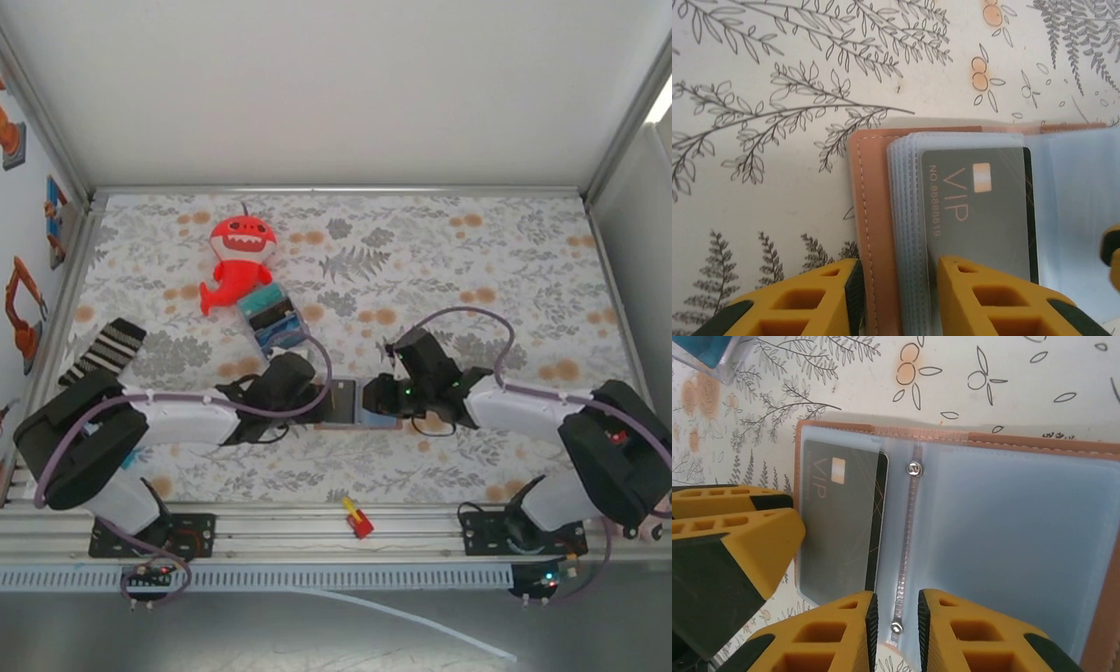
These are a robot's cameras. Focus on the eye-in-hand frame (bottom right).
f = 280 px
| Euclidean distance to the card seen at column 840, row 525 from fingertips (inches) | 2.2 |
